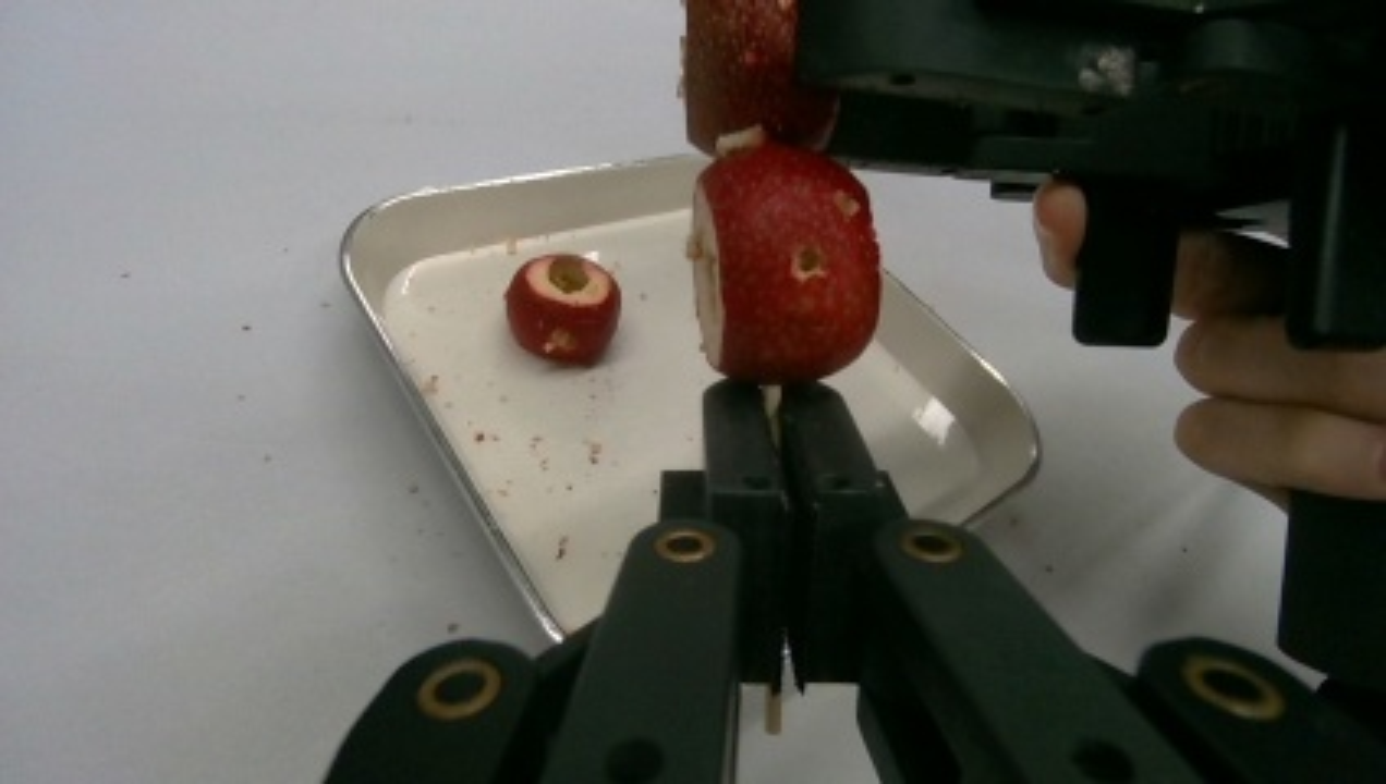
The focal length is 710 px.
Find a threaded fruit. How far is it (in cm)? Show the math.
Location: (786, 266)
Edges: (786, 145), (786, 380)
Span in the image = 380 - 145 = 235 px
Actual span ≈ 2.9 cm
Depth = focal length * actual span / span in the image = 710 * 2.9 / 235 = 8.8 cm
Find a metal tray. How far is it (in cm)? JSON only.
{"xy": [426, 220], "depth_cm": 19.3}
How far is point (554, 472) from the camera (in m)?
0.162
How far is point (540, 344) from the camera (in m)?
0.178
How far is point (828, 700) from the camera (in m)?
0.147
